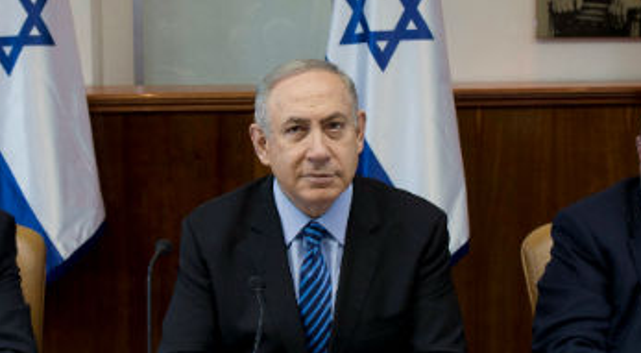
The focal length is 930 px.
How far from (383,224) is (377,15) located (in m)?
1.21

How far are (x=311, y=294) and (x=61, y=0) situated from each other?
1.66m

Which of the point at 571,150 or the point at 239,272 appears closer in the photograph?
the point at 239,272

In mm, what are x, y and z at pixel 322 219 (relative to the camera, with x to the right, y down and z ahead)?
(3, 88, 1943)

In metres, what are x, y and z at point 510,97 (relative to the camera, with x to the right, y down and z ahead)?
(0.70, -0.30, 3.47)

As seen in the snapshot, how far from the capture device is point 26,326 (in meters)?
1.90

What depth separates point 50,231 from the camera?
9.90 ft

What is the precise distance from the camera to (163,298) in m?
3.45

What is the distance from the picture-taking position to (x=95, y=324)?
344 cm

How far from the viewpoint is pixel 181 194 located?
3.39 metres

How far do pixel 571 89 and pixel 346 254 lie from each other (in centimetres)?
187

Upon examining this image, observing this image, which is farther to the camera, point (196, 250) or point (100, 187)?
point (100, 187)

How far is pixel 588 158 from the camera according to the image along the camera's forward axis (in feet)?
11.7

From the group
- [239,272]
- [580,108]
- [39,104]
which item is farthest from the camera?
[580,108]

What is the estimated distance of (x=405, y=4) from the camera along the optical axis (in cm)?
299

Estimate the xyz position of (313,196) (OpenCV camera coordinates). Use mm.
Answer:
(-15, 41, 1882)

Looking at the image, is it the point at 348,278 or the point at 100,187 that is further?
the point at 100,187

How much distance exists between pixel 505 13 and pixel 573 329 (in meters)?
2.24

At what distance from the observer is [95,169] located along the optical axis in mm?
3142

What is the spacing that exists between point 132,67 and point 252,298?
2.31 metres

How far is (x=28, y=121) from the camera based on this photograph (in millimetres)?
2968

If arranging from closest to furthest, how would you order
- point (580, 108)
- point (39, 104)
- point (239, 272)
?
point (239, 272)
point (39, 104)
point (580, 108)

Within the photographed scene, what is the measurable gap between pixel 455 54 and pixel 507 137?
23.5 inches
